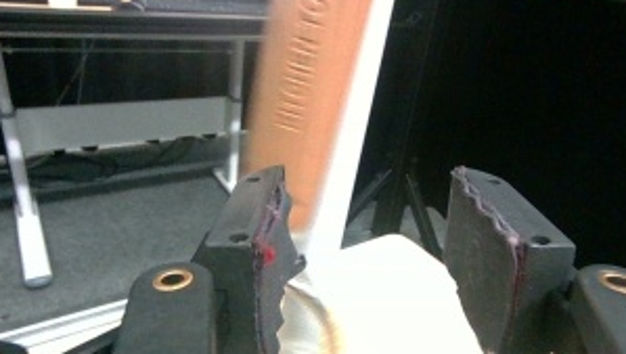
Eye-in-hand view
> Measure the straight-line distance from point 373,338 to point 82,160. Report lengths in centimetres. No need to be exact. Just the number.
174
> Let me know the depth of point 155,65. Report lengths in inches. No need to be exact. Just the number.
70
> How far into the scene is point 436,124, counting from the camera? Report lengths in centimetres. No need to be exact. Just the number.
128
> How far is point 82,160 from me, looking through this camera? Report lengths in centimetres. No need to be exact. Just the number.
189
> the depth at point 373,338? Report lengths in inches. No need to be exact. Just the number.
20
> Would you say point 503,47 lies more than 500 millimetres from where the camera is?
yes
